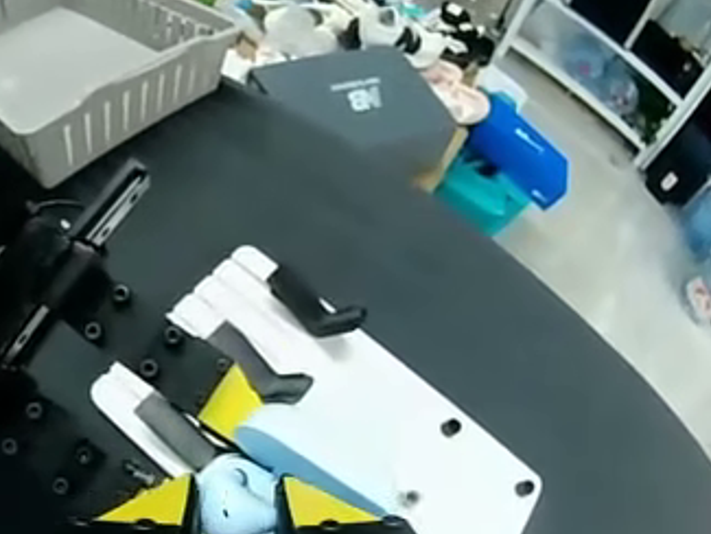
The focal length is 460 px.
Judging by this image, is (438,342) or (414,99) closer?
(438,342)

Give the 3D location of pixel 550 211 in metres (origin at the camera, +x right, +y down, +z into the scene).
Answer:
(0.877, -0.253, 1.924)

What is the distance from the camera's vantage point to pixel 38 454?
101mm

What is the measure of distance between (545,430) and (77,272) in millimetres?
365

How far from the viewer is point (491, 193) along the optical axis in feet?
4.135

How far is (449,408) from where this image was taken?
32.1 centimetres

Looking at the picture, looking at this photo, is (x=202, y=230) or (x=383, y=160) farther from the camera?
(x=383, y=160)

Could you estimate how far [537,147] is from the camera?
1.278 meters

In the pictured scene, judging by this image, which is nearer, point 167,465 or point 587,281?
point 167,465

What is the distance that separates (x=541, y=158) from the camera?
1.257 metres

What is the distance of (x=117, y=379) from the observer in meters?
0.250

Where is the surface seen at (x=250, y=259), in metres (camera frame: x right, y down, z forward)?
(-0.076, -0.006, 0.331)

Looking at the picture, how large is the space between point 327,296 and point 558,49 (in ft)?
10.048

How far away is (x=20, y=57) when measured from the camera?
1.305 feet

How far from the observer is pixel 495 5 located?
3.374 meters

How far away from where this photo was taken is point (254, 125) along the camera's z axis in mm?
430

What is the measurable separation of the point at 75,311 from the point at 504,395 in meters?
0.326

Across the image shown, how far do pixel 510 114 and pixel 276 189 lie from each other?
114.9 cm

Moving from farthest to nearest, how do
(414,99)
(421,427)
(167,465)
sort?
(414,99), (421,427), (167,465)

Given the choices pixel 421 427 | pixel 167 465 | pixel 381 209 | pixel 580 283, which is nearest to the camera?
pixel 167 465

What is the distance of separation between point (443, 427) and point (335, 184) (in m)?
0.229

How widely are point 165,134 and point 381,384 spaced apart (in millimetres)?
290

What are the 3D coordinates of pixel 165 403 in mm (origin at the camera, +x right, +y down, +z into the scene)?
(-102, 75, 229)
